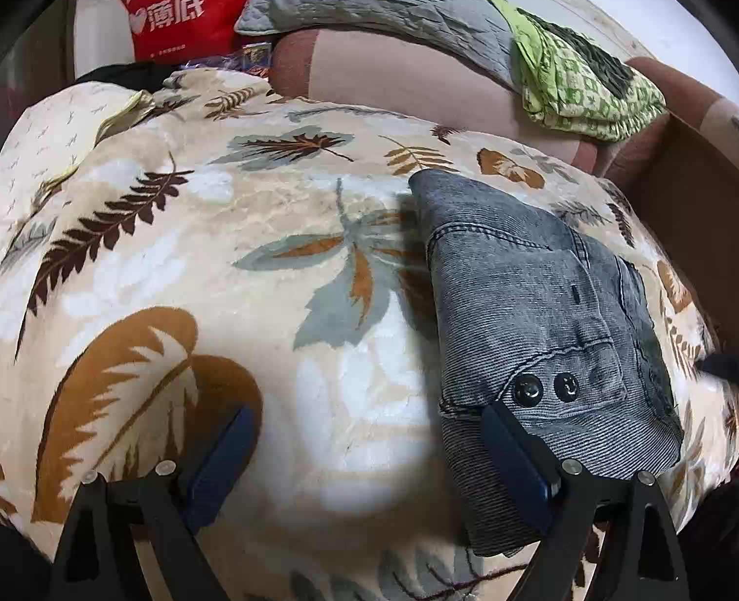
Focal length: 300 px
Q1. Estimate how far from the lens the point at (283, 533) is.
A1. 87 mm.

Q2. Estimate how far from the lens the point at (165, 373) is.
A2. 116 mm.

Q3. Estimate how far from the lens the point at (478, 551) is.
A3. 82 mm.

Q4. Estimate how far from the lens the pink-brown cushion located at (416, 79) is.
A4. 476 mm.

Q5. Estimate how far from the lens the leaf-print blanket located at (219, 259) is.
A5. 171 mm.

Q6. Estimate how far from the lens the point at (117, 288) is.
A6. 138 mm.

